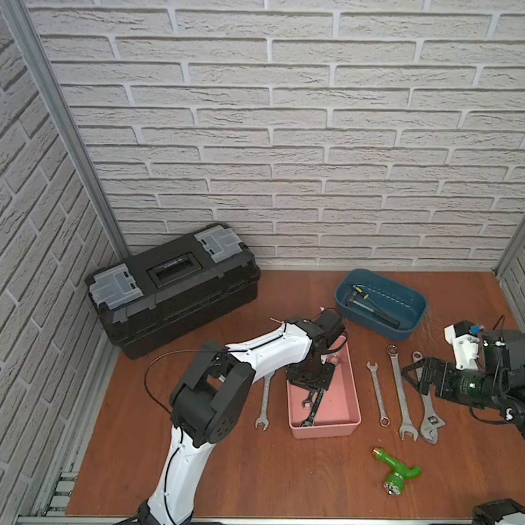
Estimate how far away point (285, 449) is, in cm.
87.6
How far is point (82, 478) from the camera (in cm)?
84.7
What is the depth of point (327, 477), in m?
0.841
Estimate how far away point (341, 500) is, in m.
0.813
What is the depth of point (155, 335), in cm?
95.2
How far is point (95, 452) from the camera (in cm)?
87.3
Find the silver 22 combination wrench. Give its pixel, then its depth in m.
(407, 428), 0.904 m
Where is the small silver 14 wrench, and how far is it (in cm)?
(384, 420), 91.4 cm
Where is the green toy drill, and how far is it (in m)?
(394, 482), 0.799 m
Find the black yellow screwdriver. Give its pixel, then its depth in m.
(356, 287), 1.160 m
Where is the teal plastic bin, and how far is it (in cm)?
(376, 303), 113.7 cm
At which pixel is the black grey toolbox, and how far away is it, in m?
(145, 300), 0.921 m
